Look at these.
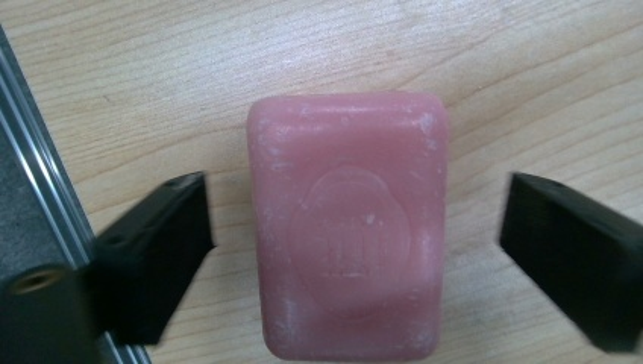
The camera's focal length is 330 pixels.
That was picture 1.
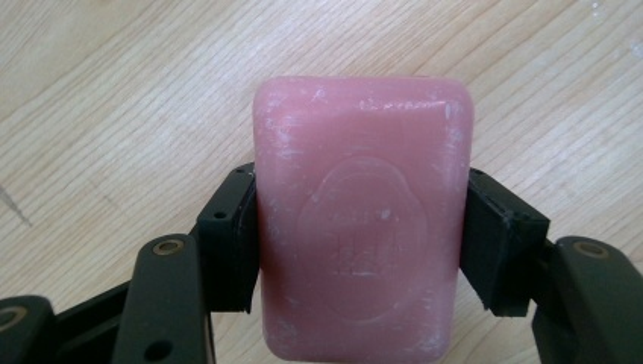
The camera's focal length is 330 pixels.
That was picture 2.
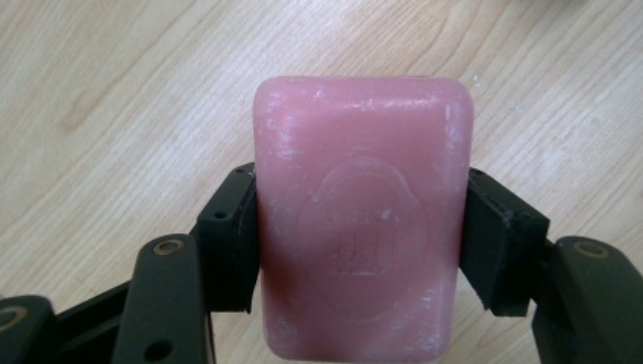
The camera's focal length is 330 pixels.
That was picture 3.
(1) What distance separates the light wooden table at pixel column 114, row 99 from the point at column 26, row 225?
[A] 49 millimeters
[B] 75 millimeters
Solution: B
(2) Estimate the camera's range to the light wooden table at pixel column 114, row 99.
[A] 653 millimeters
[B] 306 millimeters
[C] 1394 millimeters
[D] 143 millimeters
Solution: D
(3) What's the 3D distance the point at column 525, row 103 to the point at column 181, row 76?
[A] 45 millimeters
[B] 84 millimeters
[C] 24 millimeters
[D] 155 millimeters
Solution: D
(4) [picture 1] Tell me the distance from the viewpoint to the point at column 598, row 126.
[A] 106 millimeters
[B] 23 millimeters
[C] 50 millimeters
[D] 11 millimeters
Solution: A
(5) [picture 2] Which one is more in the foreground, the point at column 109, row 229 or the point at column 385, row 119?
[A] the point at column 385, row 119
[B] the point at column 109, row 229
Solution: A
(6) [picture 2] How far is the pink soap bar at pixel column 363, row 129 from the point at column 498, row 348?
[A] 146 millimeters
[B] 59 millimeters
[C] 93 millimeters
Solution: A
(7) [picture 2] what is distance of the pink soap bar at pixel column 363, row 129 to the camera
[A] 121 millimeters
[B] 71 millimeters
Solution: B
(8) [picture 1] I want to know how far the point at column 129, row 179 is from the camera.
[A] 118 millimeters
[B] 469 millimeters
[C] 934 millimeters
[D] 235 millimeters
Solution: A
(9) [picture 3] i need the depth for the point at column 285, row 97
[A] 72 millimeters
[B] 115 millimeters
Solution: A
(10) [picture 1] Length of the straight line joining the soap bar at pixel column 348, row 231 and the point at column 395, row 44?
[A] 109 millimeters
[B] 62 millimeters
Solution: B
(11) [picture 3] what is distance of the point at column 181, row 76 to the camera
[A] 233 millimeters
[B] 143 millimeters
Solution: B
